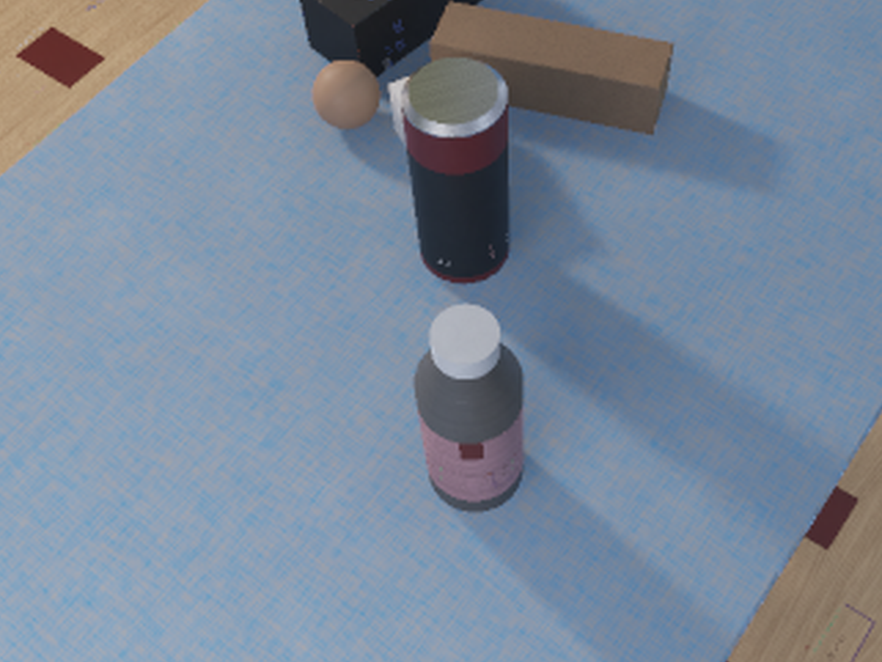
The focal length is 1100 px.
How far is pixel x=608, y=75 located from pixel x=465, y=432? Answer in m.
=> ~0.282 metres
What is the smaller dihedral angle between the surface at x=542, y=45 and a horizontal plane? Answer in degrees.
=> ~0 deg
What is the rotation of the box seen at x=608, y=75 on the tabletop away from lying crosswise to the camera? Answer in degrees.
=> ~18 deg
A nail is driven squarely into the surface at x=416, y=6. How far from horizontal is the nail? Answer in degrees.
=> ~0 deg
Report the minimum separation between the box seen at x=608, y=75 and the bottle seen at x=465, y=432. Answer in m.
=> ~0.226 metres
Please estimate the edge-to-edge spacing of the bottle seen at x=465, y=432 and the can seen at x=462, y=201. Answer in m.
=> ~0.090 metres
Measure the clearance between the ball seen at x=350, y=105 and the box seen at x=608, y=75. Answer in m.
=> ~0.036 metres
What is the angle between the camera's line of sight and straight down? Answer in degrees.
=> ~32 deg
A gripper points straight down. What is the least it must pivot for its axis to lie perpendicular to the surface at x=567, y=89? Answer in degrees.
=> ~90 deg
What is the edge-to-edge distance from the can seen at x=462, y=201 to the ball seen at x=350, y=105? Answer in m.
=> ~0.084 metres
